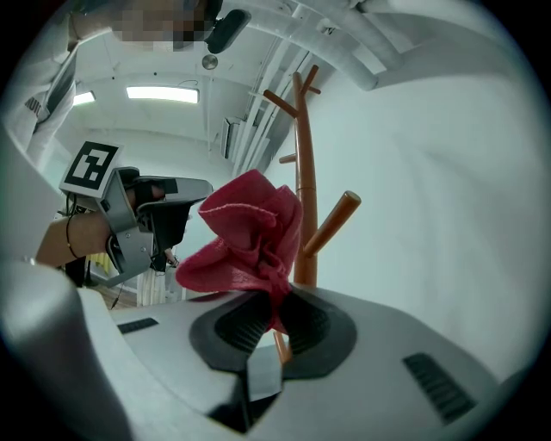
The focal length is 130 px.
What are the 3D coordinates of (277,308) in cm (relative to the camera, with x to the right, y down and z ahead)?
(0.1, 7.7, 9.6)

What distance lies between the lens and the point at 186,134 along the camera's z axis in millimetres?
2362

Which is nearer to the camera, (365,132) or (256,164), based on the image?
(365,132)

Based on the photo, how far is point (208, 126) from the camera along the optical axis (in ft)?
6.542

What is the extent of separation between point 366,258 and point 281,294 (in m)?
0.476

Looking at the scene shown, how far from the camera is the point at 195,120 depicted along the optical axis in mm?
2026

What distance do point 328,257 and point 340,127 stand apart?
2.533 ft

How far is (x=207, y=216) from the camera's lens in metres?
0.088

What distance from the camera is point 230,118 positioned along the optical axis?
168.9 centimetres

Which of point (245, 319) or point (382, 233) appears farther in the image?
point (382, 233)

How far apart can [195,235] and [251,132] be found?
2.176 m

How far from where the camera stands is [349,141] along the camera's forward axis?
59.0cm

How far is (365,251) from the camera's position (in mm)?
428

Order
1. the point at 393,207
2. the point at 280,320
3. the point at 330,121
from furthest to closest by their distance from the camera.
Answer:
the point at 330,121
the point at 393,207
the point at 280,320

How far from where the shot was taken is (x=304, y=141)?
21.1cm

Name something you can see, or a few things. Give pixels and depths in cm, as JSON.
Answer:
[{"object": "pole", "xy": [303, 172], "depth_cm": 19.4}, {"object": "red cloth", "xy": [245, 236], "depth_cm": 9.7}]

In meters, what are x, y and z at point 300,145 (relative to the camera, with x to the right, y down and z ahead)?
(0.043, -0.129, 0.212)

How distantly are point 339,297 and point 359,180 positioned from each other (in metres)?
0.593
